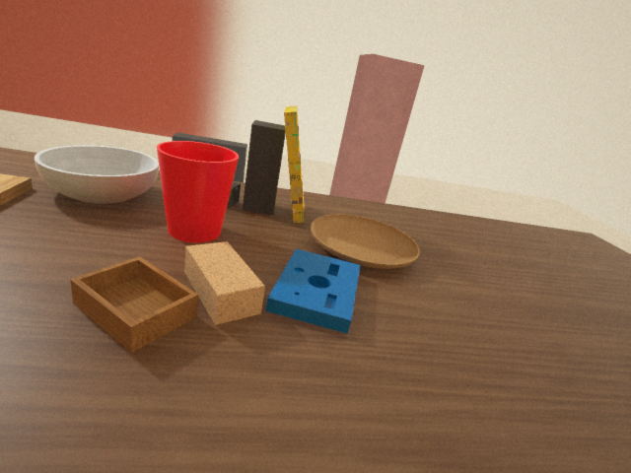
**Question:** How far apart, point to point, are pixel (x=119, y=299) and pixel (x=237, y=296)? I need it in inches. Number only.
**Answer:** 4.1

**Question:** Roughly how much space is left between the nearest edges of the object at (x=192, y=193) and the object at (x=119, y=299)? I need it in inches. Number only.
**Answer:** 3.4

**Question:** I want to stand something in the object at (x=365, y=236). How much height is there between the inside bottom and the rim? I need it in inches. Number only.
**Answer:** 0.6

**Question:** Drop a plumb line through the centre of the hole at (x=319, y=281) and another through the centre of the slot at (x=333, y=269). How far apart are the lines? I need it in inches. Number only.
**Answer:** 1.4

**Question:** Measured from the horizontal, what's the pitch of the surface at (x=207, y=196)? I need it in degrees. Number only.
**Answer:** 82

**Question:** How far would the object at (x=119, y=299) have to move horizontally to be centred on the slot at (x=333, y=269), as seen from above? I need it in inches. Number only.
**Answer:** 8.0

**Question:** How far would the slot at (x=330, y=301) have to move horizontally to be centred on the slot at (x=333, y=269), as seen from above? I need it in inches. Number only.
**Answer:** 2.5

